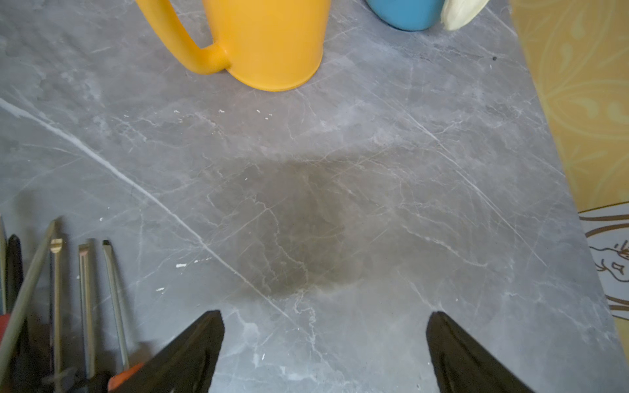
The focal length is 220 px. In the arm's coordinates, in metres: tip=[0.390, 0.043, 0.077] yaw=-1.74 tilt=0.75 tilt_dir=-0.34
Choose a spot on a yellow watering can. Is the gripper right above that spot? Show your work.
Yellow watering can: pixel (269, 34)
Where the gripper would land: (303, 299)
Gap right in the image ≈ -0.031 m
Gap up in the image ≈ 0.160 m
Image right, in the arm's axes = (cos(yaw), sin(yaw)) = (cos(-1.74), sin(-1.74)) = (-0.168, -0.986)
Image up, in the arm's axes = (-sin(yaw), cos(yaw)) = (0.986, -0.168)
Move = gap right · image right + gap up · image up = -0.031 · (-0.168, -0.986) + 0.160 · (0.986, -0.168) = (0.163, 0.004) m
Goal = tip + move = (0.390, 0.043) + (0.163, 0.004) = (0.553, 0.047) m
Distance to move = √(0.163² + 0.004²) = 0.163 m
Lined up (within 0.02 m)? 0.163 ≥ 0.02, so no
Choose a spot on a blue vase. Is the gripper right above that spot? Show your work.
Blue vase: pixel (411, 15)
Where the gripper would land: (303, 299)
Gap right in the image ≈ 0.100 m
Gap up in the image ≈ 0.246 m
Image right, in the arm's axes = (cos(yaw), sin(yaw)) = (cos(-1.74), sin(-1.74)) = (-0.168, -0.986)
Image up, in the arm's axes = (-sin(yaw), cos(yaw)) = (0.986, -0.168)
Move = gap right · image right + gap up · image up = 0.100 · (-0.168, -0.986) + 0.246 · (0.986, -0.168) = (0.226, -0.140) m
Goal = tip + move = (0.390, 0.043) + (0.226, -0.140) = (0.616, -0.097) m
Distance to move = √(0.226² + (-0.140)²) = 0.266 m
Lined up (within 0.02 m)? 0.266 ≥ 0.02, so no
